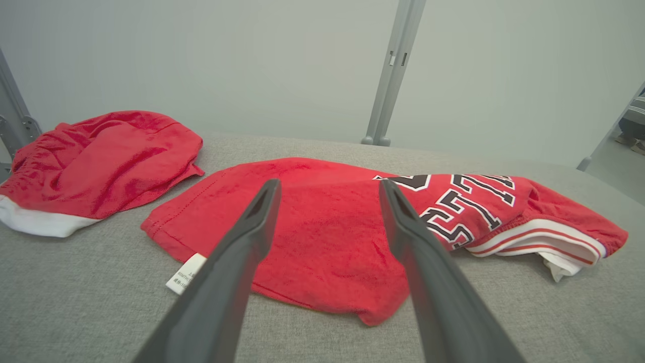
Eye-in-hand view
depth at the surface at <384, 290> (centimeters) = 19.2
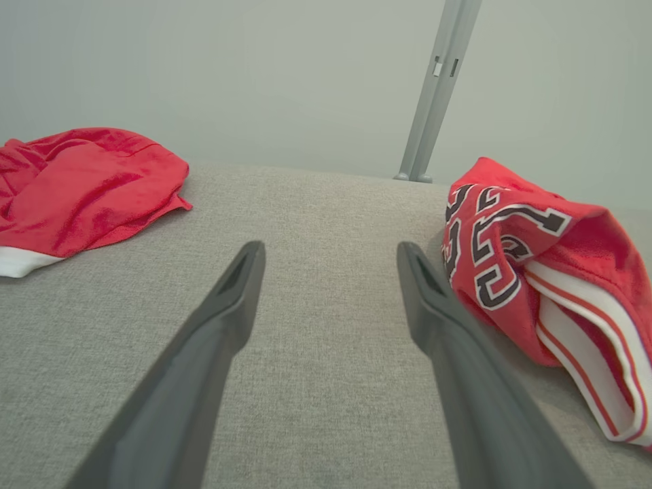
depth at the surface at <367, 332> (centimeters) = 22.4
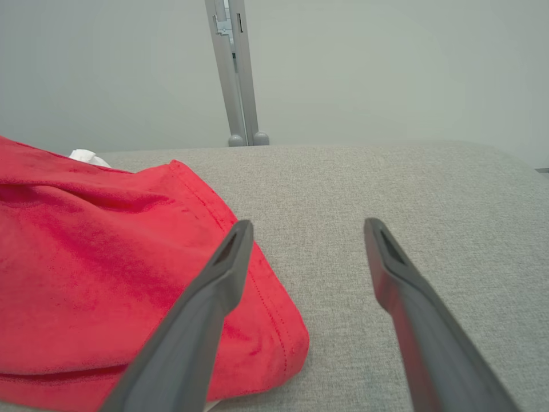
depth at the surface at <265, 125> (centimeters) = 70.9
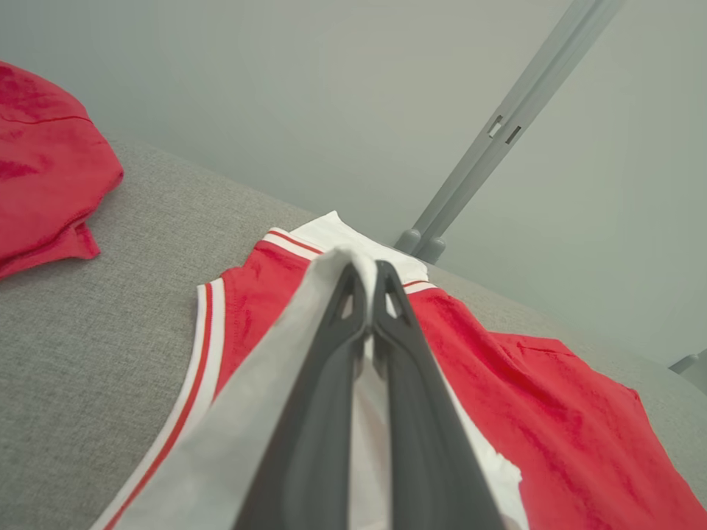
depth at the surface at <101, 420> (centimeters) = 14.6
